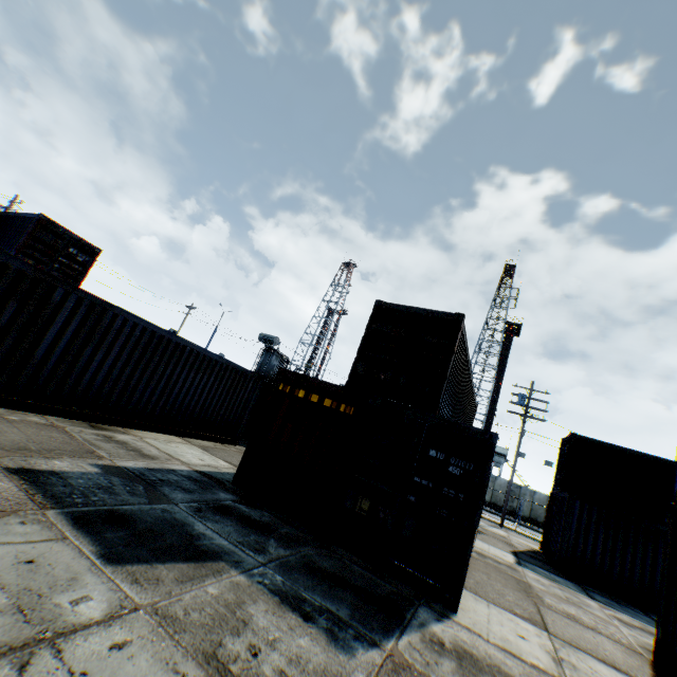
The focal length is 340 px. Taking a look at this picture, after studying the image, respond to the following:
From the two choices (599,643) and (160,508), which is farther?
(599,643)

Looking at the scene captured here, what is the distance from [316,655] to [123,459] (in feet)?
18.2

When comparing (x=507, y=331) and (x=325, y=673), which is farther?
(x=507, y=331)

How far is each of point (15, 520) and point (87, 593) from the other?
4.65ft

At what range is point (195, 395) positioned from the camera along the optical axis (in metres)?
11.6

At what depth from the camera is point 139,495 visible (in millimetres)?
5430

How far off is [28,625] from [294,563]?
11.1 ft

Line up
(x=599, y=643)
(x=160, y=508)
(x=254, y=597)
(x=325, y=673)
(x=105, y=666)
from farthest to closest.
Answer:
(x=599, y=643)
(x=160, y=508)
(x=254, y=597)
(x=325, y=673)
(x=105, y=666)

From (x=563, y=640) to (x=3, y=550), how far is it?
853 cm

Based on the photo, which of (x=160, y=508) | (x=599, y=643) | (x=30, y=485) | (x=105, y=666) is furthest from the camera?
(x=599, y=643)

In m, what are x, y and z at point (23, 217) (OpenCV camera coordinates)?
(-13.82, -5.32, 14.87)

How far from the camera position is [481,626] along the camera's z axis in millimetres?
5395

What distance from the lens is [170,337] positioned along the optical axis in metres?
10.4

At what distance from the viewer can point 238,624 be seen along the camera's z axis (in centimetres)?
330

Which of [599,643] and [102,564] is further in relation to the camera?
[599,643]

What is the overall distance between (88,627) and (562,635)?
7.96m

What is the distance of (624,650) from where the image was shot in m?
6.90

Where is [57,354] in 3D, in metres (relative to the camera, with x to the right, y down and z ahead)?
(-6.59, 0.38, 7.94)

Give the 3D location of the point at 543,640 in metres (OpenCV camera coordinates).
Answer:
(3.50, 5.16, 5.79)

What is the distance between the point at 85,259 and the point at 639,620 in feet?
80.9

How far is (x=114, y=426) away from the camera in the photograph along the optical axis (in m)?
9.37

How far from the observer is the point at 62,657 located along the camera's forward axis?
7.58 feet

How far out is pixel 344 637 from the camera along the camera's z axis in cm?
374
